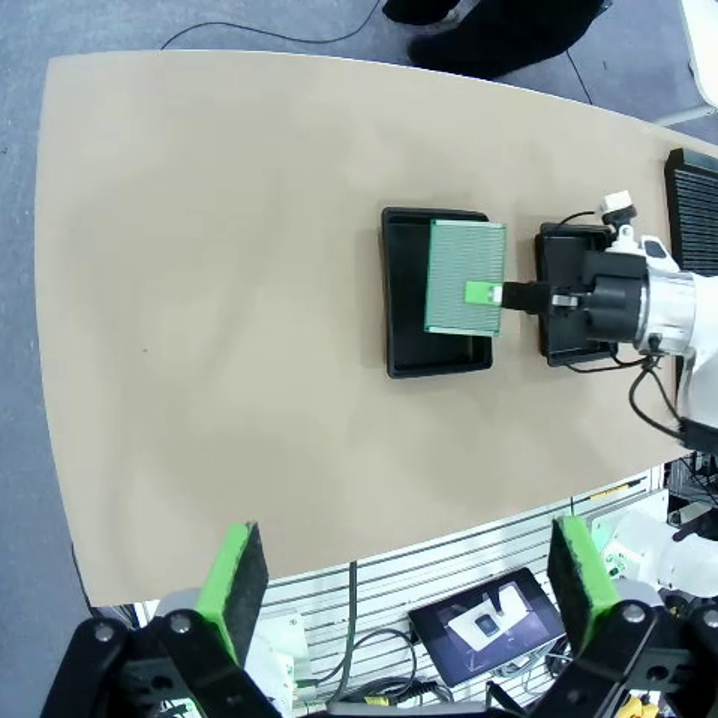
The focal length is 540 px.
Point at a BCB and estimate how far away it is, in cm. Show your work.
Position in the image: (463, 276)
Endpoints: (461, 334), (468, 221)
Apparent size = √((468 − 461)² + (334 − 221)²) = 113 px
Actual size ≈ 11.9 cm
Distance = focal length × actual size ÷ apparent size = 540 × 11.9 ÷ 113 = 56.9 cm
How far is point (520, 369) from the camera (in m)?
0.705
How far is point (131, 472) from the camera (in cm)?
49.8
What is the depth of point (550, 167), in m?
0.704
